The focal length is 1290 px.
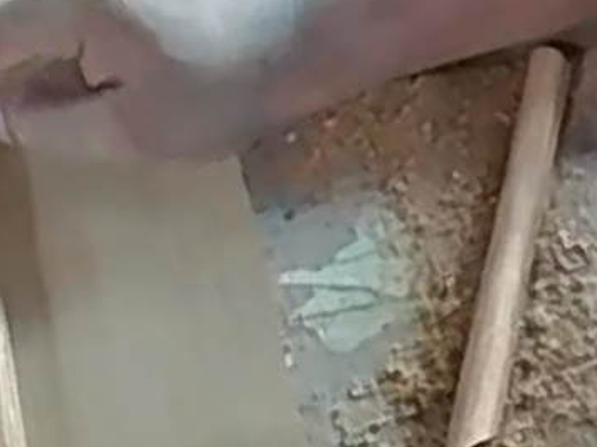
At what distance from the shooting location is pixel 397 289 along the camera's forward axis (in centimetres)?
60.6

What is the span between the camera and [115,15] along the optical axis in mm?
455

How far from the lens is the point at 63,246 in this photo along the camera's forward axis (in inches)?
18.64

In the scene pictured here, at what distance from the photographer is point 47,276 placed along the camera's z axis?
469 mm

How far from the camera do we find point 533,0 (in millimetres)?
494

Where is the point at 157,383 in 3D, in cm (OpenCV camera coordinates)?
(-5.1, 5.8, 46.1)

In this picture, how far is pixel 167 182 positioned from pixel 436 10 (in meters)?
0.12

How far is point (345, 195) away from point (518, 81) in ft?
0.35

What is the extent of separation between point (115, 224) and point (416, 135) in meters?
0.21

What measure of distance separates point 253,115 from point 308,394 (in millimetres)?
154

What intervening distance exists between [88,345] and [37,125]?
0.08 metres

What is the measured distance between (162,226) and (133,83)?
55mm

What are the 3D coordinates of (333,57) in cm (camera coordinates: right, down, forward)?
(1.3, -6.0, 47.5)

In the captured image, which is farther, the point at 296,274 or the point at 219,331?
the point at 296,274

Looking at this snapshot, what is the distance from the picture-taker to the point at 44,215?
1.554ft

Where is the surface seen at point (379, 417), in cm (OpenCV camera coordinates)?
(3.6, 8.7, 57.4)

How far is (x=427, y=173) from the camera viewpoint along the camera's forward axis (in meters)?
0.63

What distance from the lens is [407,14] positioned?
0.48 metres

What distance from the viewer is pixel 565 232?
62.1 cm
